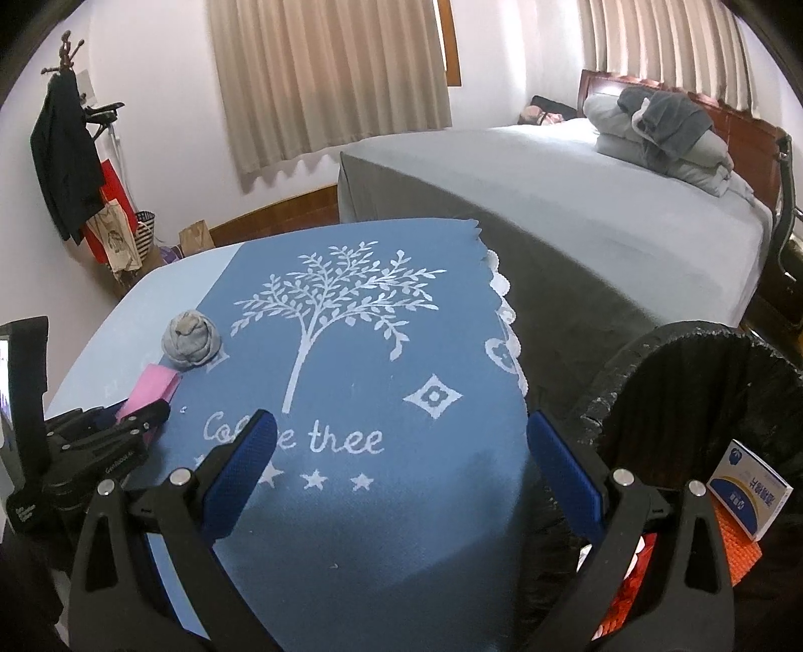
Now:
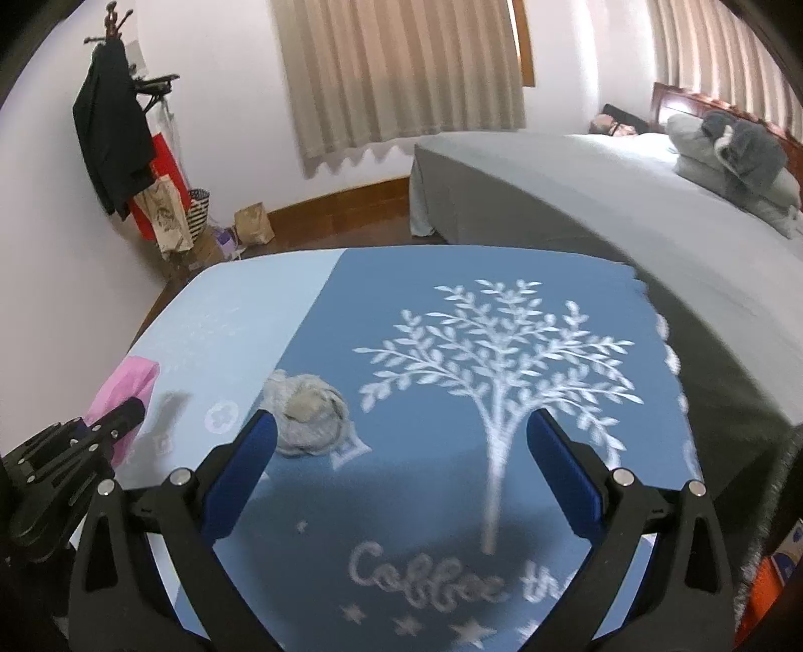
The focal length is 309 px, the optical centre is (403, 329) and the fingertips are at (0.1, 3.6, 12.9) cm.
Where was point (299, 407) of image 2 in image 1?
[183, 325]
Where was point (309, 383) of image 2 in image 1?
[191, 312]
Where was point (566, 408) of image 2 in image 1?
[366, 317]
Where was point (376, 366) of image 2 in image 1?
[245, 310]
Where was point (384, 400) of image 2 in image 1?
[243, 328]
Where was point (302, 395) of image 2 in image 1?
[185, 319]
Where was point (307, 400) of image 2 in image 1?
[188, 321]
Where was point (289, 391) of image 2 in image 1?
[179, 318]
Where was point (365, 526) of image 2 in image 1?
[217, 402]
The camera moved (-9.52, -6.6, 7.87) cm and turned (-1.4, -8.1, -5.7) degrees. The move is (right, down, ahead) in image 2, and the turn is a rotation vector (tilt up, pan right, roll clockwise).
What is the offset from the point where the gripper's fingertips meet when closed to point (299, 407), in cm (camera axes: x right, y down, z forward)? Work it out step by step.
Same point in image 1: (183, 325)
Lens distortion: too large to triangulate
Depth by eye: about 15.2 cm
Right of the camera: about -5.5 cm
Down from the camera: about 4.1 cm
Offset = (right, down, depth) - fingertips = (-5.5, 4.1, 15.2) - (0.1, 3.6, 12.9) = (-5.6, 0.5, 2.3) cm
Between the fingers? no
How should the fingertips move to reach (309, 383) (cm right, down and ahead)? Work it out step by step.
Same point in image 1: (191, 312)
Lens distortion: too large to triangulate
Depth by eye: about 16.4 cm
Right of the camera: about -5.2 cm
Down from the camera: about 3.0 cm
Offset = (right, down, depth) - fingertips = (-5.2, 3.0, 16.4) - (0.1, 3.6, 12.9) = (-5.3, -0.6, 3.5) cm
Between the fingers? no
